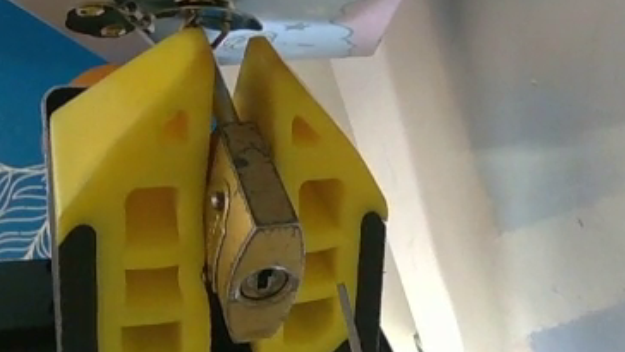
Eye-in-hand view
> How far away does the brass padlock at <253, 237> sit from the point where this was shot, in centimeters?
10.2 cm
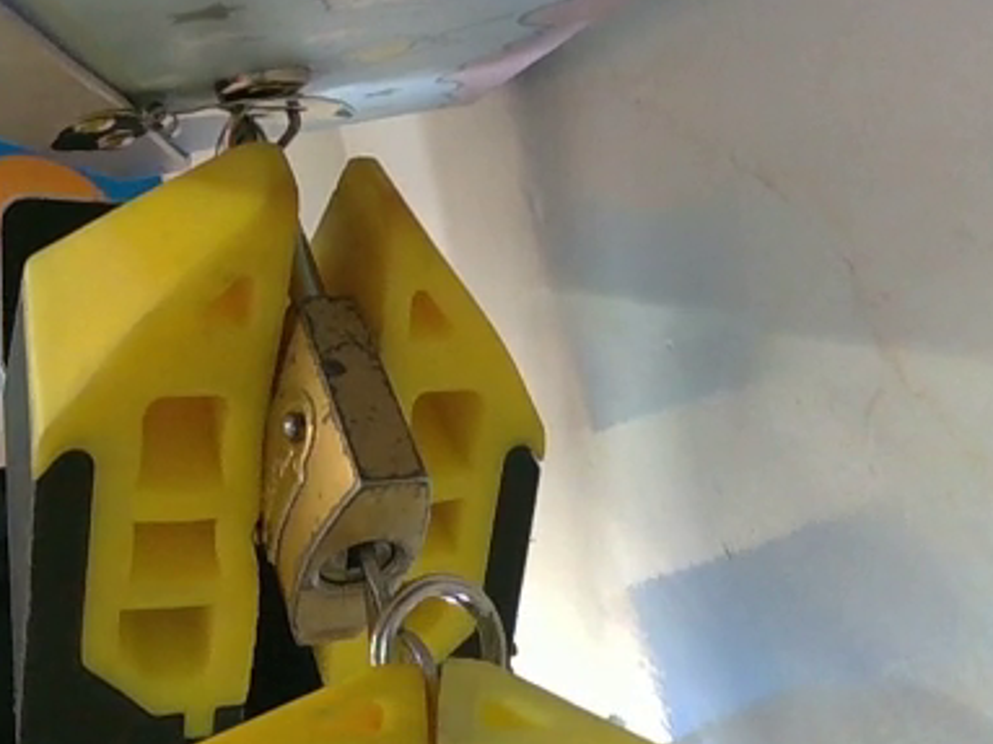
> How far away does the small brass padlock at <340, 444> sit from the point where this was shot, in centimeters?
9.8 cm
